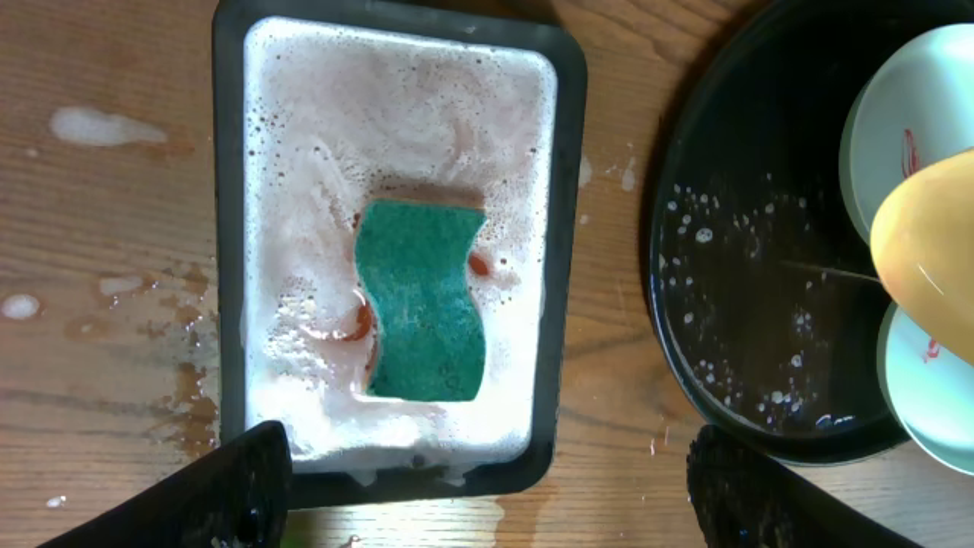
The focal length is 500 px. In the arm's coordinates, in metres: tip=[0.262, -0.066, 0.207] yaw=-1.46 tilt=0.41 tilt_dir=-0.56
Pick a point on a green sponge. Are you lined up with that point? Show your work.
Green sponge: at (423, 306)
Going straight down, the gripper lands at: (403, 289)
Offset right in the image: about 0.011 m
Offset up in the image: about -0.010 m
Image right, in the arm's axes = (cos(yaw), sin(yaw)) = (cos(-1.46), sin(-1.46)) = (0.111, -0.994)
Image up, in the arm's axes = (-sin(yaw), cos(yaw)) = (0.994, 0.111)
Move = offset right * image right + offset up * image up = 0.011 * (0.111, -0.994) + (-0.010) * (0.994, 0.111) = (-0.009, -0.012) m
Goal = tip + move = (0.262, -0.066) + (-0.009, -0.012) = (0.253, -0.078) m
Length of the move = sqrt((-0.009)^2 + (-0.012)^2) = 0.015 m
Lined up (within 0.02 m)? 0.015 < 0.02, so yes
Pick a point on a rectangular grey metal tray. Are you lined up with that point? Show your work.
Rectangular grey metal tray: at (230, 229)
Going straight down, the gripper lands at: (403, 289)
Offset right in the image: about -0.087 m
Offset up in the image: about 0.033 m
Image right, in the arm's axes = (cos(yaw), sin(yaw)) = (cos(-1.46), sin(-1.46)) = (0.111, -0.994)
Image up, in the arm's axes = (-sin(yaw), cos(yaw)) = (0.994, 0.111)
Move = offset right * image right + offset up * image up = -0.087 * (0.111, -0.994) + 0.033 * (0.994, 0.111) = (0.023, 0.090) m
Goal = tip + move = (0.262, -0.066) + (0.023, 0.090) = (0.285, 0.024) m
Length of the move = sqrt(0.023^2 + 0.090^2) = 0.093 m
Lined up (within 0.02 m)? 0.093 >= 0.02, so no
